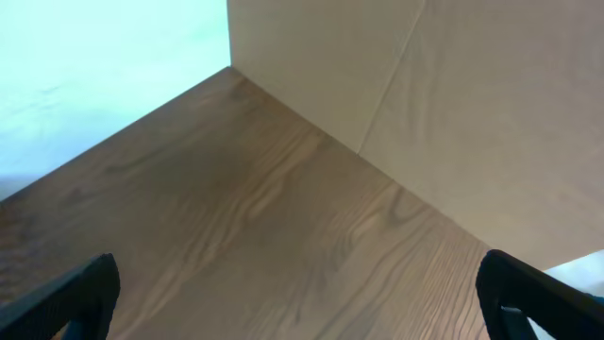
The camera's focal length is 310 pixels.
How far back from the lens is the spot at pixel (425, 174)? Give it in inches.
24
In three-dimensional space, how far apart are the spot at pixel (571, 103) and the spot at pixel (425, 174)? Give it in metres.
0.26
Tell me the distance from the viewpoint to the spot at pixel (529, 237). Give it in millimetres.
534
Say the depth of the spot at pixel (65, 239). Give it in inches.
21
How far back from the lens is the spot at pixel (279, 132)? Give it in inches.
28
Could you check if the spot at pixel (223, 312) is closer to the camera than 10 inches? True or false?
false
